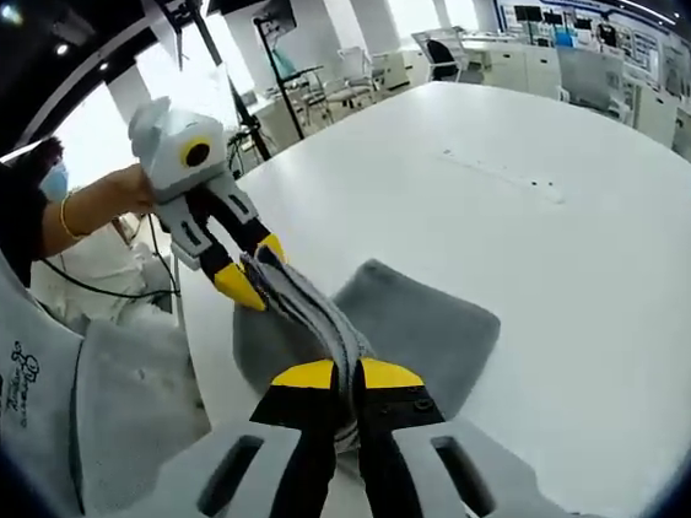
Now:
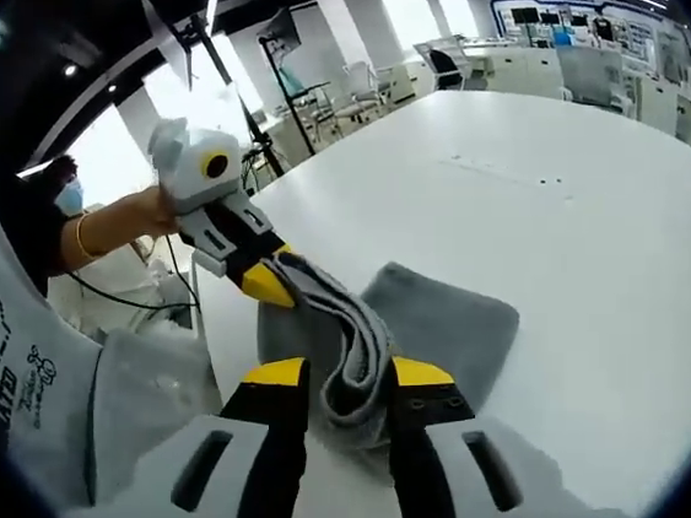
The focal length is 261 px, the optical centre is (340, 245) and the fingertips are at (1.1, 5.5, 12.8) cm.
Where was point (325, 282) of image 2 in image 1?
[297, 285]
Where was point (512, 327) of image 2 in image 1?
[492, 333]
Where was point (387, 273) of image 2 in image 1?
[367, 270]
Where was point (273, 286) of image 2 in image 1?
[243, 289]
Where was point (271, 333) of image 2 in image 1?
[247, 332]
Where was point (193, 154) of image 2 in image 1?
[172, 143]
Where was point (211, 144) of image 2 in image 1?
[192, 132]
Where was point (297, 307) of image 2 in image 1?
[268, 310]
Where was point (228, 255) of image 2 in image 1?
[203, 252]
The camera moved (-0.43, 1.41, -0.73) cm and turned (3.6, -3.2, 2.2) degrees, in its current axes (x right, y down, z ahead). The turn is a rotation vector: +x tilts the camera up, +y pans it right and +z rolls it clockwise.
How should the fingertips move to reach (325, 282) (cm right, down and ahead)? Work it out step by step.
Match in image 1: (297, 285)
Lens distortion: small
Without the rotation = (297, 285) rotated by (-3.6, 3.2, -2.2) degrees = (313, 303)
Disparity in y = 303 - 282 = 21 px
Pixels from centre = 303 - 245 = 58 px
Depth = (focal length * move down - pixels from centre * move ahead) / disparity = (261 * 1.41 - 58 * (-0.73)) / 21 = (368.01 - (-42.34)) / 21 = 410.35 / 21 = 19.5 cm
Right of the camera = (x - centre x) * depth / focal length = (325 - 340) * 19.5 / 261 = -1.1 cm
Down from the camera = (y - centre y) * depth / focal length = (282 - 245) * 19.5 / 261 = 2.8 cm
Offset = (right, down, depth) - fingertips = (-1.1, 2.8, 19.5) - (1.1, 5.5, 12.8) = (-2.2, -2.7, 6.7) cm
If I closed now, would that point be between the fingertips? no
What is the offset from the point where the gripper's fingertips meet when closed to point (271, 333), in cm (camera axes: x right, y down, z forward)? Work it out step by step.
Match in image 1: (247, 332)
Lens distortion: too large to triangulate
Estimated depth ~ 22.4 cm
Right of the camera ~ -6.3 cm
Down from the camera ~ 8.1 cm
Offset = (right, down, depth) - fingertips = (-6.3, 8.1, 22.4) - (1.1, 5.5, 12.8) = (-7.4, 2.6, 9.6) cm
If I closed now, would that point be between the fingertips? no
